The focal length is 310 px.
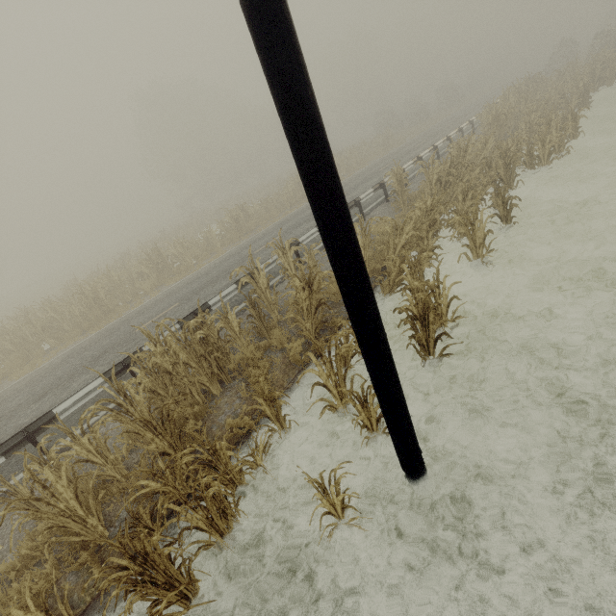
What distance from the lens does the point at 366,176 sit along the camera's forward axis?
66.8ft

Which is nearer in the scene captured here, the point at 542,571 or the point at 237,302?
the point at 542,571

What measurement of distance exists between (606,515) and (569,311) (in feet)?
12.4

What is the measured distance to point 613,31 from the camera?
85.3 feet

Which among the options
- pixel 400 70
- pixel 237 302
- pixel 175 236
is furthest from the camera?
pixel 400 70

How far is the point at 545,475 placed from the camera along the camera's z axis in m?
3.63

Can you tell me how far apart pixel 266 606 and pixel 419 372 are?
4.02m

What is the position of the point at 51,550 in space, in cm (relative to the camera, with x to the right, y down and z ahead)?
(-372, 351, 446)

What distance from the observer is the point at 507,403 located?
4570 millimetres

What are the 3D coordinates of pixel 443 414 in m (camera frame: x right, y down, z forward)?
(2.10, 1.65, 4.79)

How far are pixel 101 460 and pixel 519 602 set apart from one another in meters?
5.58

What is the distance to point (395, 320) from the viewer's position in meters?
7.39

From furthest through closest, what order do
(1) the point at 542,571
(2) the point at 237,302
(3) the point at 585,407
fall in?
(2) the point at 237,302 > (3) the point at 585,407 > (1) the point at 542,571

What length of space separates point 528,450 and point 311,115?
15.0 ft

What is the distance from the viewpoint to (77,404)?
6598 millimetres

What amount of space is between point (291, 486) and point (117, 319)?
13.0 metres

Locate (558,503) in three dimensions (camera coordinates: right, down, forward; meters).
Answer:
(2.74, 2.14, 3.37)

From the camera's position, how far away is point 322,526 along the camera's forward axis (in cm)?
399

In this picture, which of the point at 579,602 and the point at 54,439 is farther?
the point at 54,439

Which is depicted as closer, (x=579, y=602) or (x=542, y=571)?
(x=579, y=602)

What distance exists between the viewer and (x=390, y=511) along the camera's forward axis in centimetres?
388

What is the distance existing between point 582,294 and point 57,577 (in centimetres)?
968
